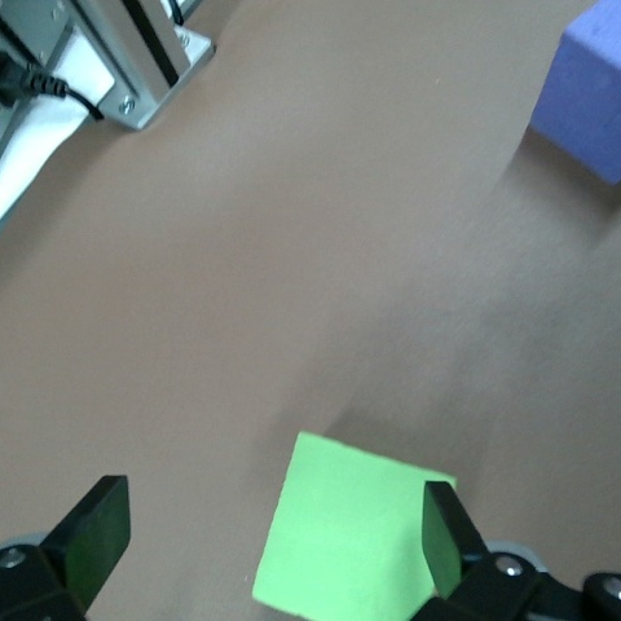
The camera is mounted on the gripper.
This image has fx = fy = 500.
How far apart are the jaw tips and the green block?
3.4 cm.
